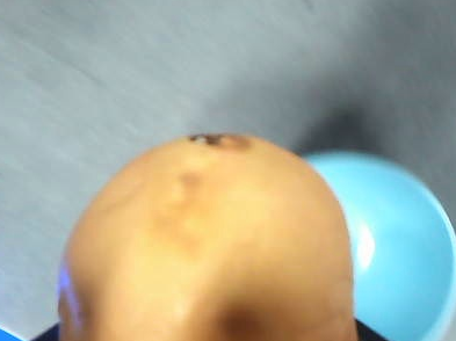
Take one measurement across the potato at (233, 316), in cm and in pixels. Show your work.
Physical span ≈ 5.1 cm
Edges: (60, 316), (353, 316)
Span in pixels = 353 − 60 = 293 px
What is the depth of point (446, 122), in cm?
30.2
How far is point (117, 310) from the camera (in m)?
0.08
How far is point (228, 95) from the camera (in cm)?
29.8
